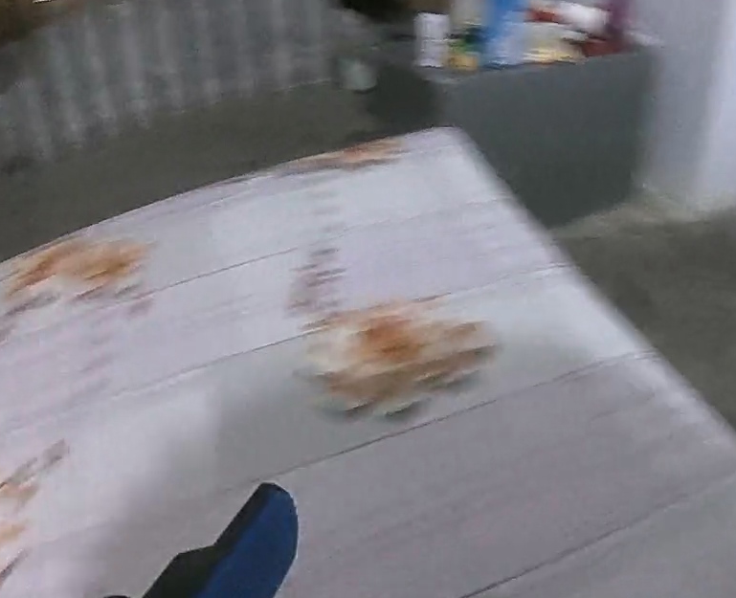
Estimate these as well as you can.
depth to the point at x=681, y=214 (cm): 130.9
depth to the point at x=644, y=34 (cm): 116.8
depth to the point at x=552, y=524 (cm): 25.4
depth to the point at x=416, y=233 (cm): 46.1
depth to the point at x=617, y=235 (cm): 125.4
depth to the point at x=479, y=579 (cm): 23.8
